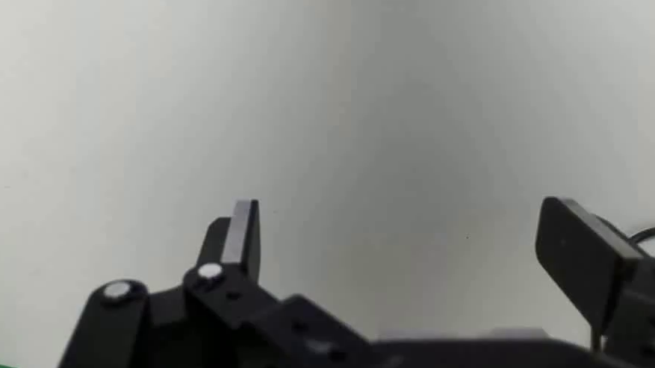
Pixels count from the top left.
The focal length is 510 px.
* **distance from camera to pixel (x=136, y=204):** 15.9in
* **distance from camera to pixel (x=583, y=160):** 16.5in
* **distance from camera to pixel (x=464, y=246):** 17.4in
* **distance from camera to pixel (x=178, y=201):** 16.0in
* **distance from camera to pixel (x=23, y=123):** 14.7in
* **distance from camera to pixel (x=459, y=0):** 14.3in
